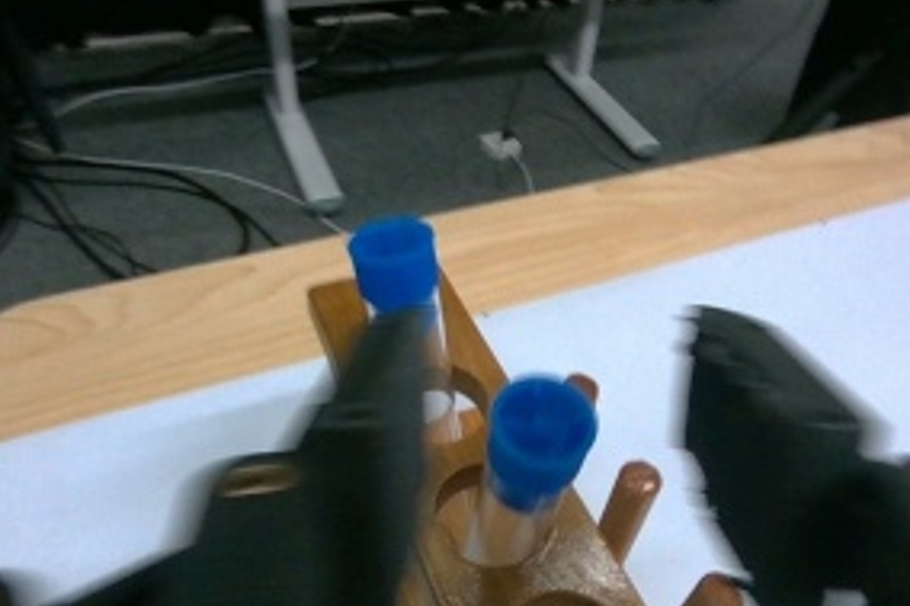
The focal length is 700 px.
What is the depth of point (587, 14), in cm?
165.8
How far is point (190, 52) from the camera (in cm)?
176.5
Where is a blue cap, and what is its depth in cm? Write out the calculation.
Location: (392, 248)
Edge pixels: (356, 270), (435, 255)
Size in the image = √((435 − 356)² + (270 − 255)²) = 80 px
Real size ≈ 1.5 cm
Depth = focal length × real size ÷ size in the image = 700 × 1.5 ÷ 80 = 13.1 cm
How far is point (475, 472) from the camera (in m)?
0.134
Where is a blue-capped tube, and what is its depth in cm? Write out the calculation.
Location: (543, 415)
Edge pixels: (483, 464), (571, 482)
Size in the image = √((571 − 483)² + (482 − 464)²) = 90 px
Real size ≈ 1.2 cm
Depth = focal length × real size ÷ size in the image = 700 × 1.2 ÷ 90 = 9.3 cm
